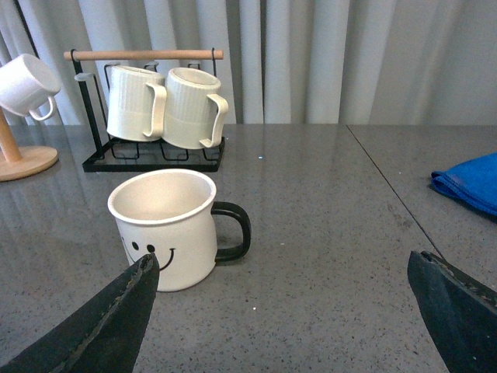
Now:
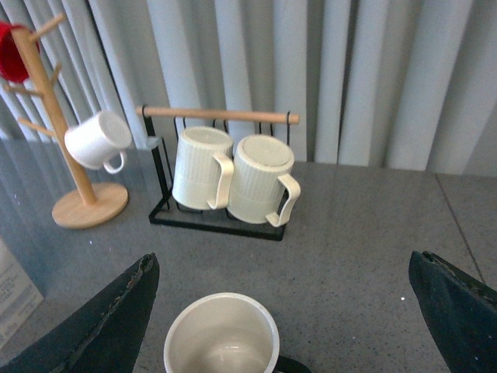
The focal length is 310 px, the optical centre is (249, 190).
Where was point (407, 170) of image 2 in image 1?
[323, 124]
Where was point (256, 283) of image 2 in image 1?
hidden
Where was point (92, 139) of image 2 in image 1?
[16, 80]
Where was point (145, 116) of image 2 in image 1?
[74, 60]
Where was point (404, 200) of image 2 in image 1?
[322, 141]
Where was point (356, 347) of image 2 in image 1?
[288, 226]
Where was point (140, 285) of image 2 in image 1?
on the gripper
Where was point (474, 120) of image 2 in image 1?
[369, 75]
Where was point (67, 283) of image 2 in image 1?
out of view
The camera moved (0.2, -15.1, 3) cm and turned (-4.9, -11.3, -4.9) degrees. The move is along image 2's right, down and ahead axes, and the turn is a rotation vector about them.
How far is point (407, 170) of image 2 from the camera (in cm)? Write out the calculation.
Match in image 1: (323, 124)
Lens distortion: small
With the camera's turn undone = (323, 124) rotated by (4.9, 11.3, 4.9) degrees = (402, 100)
Parallax in y = 100 - 170 = -70 px
Pixels from centre = 100 - 190 = -90 px
Depth = (focal length · move down - pixels from centre · move ahead) / parallax = (310 · (-15.1) - (-90) · 3) / (-70) = (-4681 - (-270)) / (-70) = -4411 / (-70) = 63.0 cm
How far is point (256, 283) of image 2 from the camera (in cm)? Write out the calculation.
Match in image 1: hidden, so can't triangulate
Depth by eye ≈ 41.0 cm
